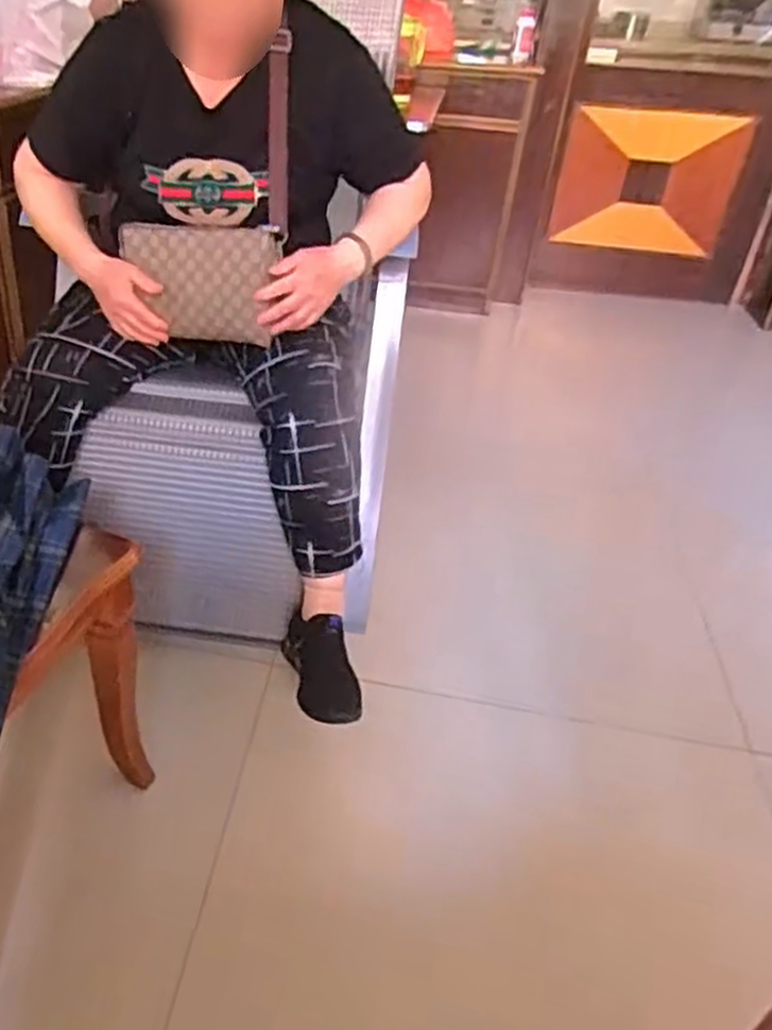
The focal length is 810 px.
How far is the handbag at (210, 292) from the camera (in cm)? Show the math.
Opposite edges: (119, 254), (280, 254)
Real size ≈ 24.8 cm
Size in pixels = 280 - 119 = 161 px
Depth = focal length * real size / size in pixels = 810 * 24.8 / 161 = 124.8 cm
